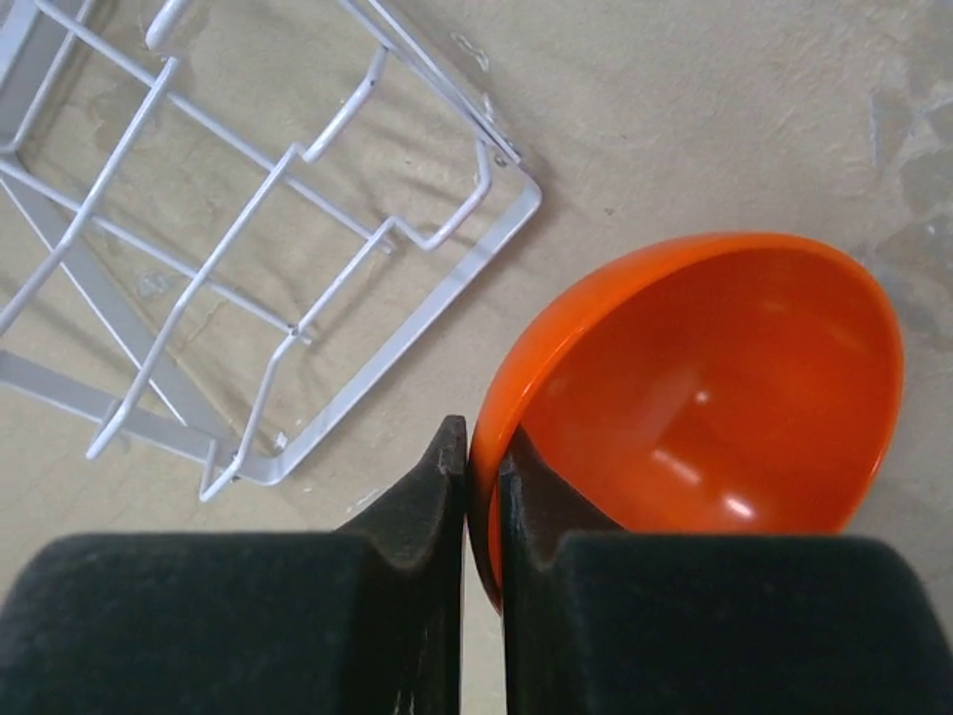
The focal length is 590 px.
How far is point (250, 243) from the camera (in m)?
0.228
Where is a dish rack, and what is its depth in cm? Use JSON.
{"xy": [40, 30], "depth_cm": 23.9}
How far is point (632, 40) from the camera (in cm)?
17.6
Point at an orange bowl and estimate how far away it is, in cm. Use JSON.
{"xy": [709, 386], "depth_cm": 17.2}
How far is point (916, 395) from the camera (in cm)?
16.8
